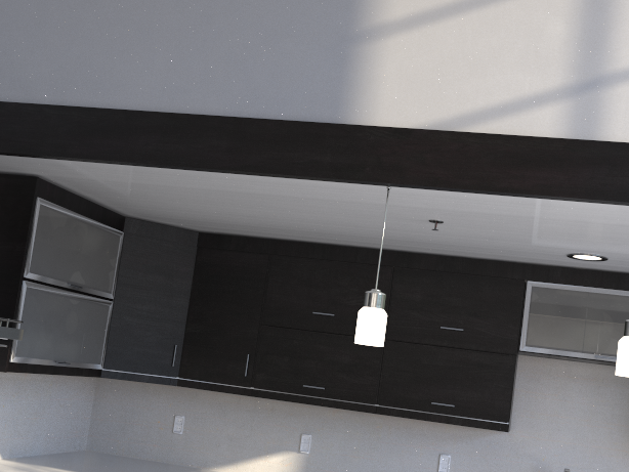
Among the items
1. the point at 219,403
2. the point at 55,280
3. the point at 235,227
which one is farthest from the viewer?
the point at 219,403

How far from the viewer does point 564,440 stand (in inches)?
196

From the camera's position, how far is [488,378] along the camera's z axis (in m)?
4.81

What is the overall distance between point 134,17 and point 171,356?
2.35 m

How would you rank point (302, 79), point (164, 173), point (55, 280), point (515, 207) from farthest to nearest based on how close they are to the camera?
1. point (55, 280)
2. point (164, 173)
3. point (515, 207)
4. point (302, 79)

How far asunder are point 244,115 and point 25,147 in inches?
33.0

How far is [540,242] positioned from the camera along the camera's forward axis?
4.21 m

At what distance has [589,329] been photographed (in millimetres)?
4724

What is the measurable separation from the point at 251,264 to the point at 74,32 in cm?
208

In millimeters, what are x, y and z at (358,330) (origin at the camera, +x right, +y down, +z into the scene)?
(148, 320, 3064)

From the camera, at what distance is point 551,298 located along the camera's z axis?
189 inches

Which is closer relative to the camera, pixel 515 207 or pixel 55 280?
pixel 515 207

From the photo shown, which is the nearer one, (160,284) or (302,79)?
(302,79)

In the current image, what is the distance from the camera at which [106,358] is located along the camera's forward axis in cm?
502

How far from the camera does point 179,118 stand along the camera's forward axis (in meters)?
3.26

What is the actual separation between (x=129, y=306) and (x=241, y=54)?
224 centimetres

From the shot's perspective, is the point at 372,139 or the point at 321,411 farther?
the point at 321,411

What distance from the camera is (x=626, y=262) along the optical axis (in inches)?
175

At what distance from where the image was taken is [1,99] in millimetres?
3480

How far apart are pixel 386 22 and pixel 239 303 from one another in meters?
2.43

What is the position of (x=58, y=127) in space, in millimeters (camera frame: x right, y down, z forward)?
(-933, -395, 3371)

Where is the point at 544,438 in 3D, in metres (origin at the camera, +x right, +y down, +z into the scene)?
(1.29, 1.13, 5.00)

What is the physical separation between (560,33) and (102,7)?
1.66 meters
